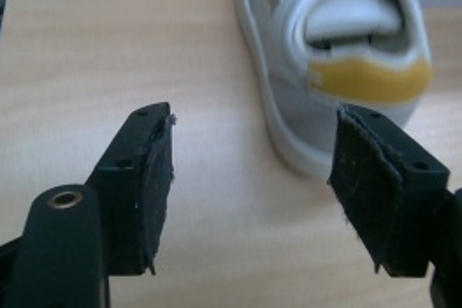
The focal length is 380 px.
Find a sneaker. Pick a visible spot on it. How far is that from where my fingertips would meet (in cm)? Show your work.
Where the fingertips would meet: pixel (250, 136), depth ≈ 11.4 cm
Sneaker: pixel (331, 14), depth ≈ 15.8 cm
Forward = object depth - fingertip depth = 15.8 - 11.4 = 4.4 cm
Right of the fingertips ≈ 3.7 cm
Down from the fingertips ≈ -4.7 cm
Straight-line distance = sqrt(forward^2 + right^2 + down^2) = sqrt(4.4^2 + 3.7^2 + (-4.7)^2) = 7.4 cm
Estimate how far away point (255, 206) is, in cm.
17.3
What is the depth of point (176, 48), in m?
0.212
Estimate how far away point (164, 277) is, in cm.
15.5
